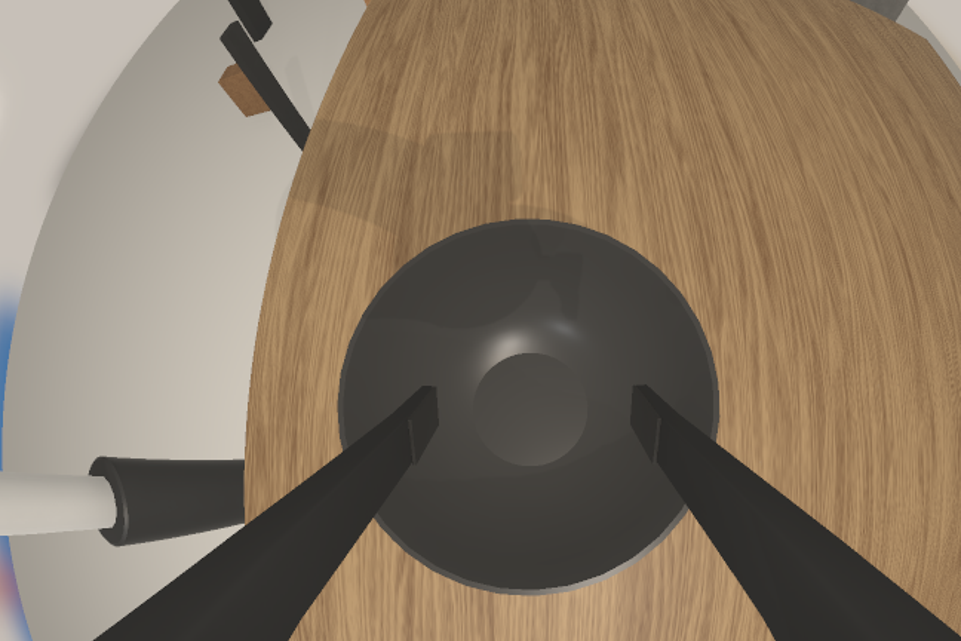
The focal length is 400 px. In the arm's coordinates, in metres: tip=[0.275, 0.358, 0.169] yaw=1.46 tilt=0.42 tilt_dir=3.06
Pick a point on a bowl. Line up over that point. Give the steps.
Bowl: at (528, 402)
Spot straight below the gripper: (537, 414)
Gap right in the image ≈ -0.006 m
Gap up in the image ≈ 0.007 m
Image right, in the arm's axes = (cos(yaw), sin(yaw)) = (cos(1.46), sin(1.46)) = (0.111, 0.994)
Image up, in the arm's axes = (-sin(yaw), cos(yaw)) = (-0.994, 0.111)
Move = gap right · image right + gap up · image up = -0.006 · (0.111, 0.994) + 0.007 · (-0.994, 0.111) = (-0.008, -0.005) m
Target = tip + move = (0.275, 0.358) + (-0.008, -0.005) = (0.267, 0.353) m
Distance to move = √((-0.008)² + (-0.005)²) = 0.009 m
Lined up to begin with (within 0.02 m)? 0.009 < 0.02, so yes
